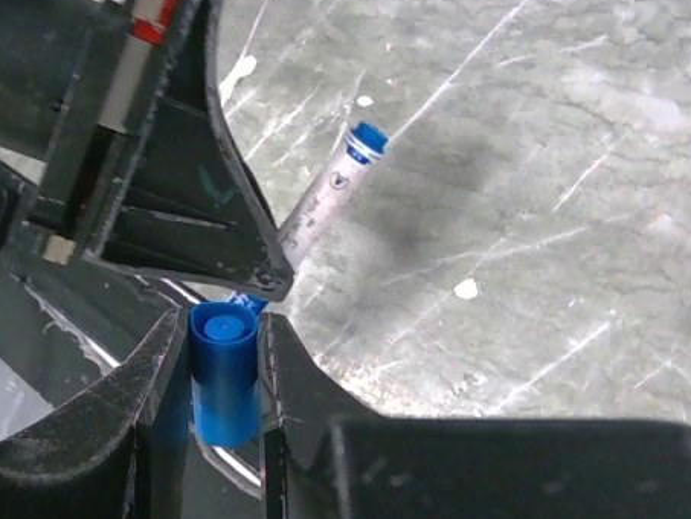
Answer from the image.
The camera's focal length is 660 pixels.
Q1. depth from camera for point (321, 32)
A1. ~13.7 inches

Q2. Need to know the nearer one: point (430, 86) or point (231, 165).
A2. point (231, 165)

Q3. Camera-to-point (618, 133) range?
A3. ~11.3 inches

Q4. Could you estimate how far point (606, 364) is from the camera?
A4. ~11.1 inches

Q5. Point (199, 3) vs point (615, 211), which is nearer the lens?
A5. point (199, 3)

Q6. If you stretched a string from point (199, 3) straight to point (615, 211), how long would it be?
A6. ~7.4 inches

